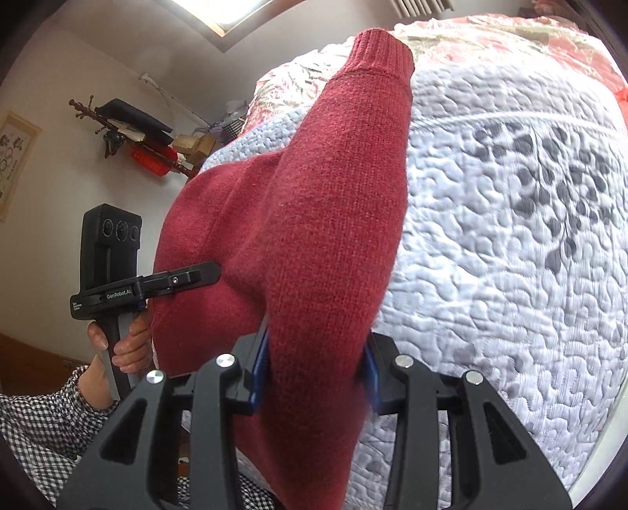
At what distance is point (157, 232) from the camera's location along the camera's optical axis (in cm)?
210.7

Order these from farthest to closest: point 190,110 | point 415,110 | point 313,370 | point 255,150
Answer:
1. point 190,110
2. point 255,150
3. point 415,110
4. point 313,370

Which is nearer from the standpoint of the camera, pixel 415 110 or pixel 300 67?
pixel 415 110

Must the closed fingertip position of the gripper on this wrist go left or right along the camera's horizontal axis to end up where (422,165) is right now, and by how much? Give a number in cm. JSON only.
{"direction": "right", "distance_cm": 11.0}

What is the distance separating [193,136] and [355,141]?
9.068 ft

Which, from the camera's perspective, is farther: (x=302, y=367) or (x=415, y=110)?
(x=415, y=110)

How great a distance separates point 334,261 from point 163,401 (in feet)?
0.27

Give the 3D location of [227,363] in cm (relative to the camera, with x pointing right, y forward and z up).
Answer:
(-3.2, 7.8, -3.8)

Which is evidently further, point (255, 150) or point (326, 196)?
point (255, 150)

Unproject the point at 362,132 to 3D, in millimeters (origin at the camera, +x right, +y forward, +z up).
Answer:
(22, 97, 57)

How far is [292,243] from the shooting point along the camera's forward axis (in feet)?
0.31

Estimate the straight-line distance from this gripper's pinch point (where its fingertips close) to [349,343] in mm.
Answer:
41

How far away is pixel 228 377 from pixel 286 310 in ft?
0.11

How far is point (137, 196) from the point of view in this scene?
1.87 metres

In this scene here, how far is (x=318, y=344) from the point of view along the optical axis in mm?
89

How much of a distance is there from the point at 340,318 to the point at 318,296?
12mm

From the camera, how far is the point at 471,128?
0.18 m

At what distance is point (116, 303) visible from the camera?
5.47 inches

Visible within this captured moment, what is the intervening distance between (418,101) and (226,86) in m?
2.31

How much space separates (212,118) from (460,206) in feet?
9.30

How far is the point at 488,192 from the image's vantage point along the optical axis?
0.17 metres

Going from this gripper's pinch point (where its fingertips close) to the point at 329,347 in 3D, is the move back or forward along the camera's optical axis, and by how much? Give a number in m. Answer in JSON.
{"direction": "back", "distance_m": 0.040}

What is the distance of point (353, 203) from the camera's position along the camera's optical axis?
0.09 meters

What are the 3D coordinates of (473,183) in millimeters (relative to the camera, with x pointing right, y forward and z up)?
(148, 182, 70)

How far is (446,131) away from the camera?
199mm

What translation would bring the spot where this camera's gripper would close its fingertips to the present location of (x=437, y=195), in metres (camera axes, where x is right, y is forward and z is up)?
(0.118, 0.079, 0.097)

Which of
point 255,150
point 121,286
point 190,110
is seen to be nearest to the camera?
point 121,286
